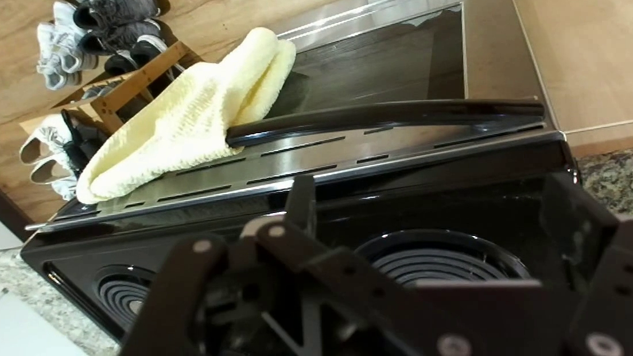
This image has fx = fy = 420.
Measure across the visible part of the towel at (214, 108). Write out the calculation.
Physical size ≈ 41.0 cm
Opposite edges: (113, 197), (290, 42)
Size in the image = sqrt((290 - 113)^2 + (197 - 42)^2) = 235 px
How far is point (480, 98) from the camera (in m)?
0.490
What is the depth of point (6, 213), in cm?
225.7
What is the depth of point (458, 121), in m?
0.443
